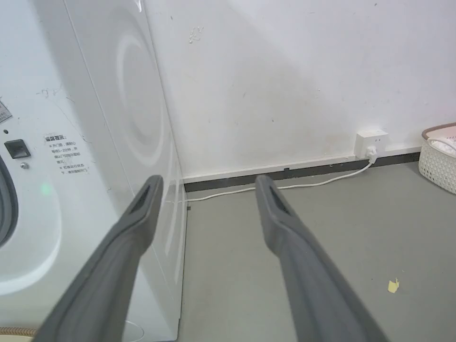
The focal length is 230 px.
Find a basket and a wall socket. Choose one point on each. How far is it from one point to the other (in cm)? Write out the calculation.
Basket: pixel (452, 167), depth ≈ 67.3 cm
Wall socket: pixel (369, 138), depth ≈ 80.2 cm
Gap across the image ≈ 20.3 cm
Depth gap = 80.2 - 67.3 = 12.9 cm
Distance = √(gap across the image² + depth gap²) = √(20.3² + 12.9²) = 24.1 cm
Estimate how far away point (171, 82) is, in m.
0.733
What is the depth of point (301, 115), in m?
0.786
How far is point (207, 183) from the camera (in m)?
0.908
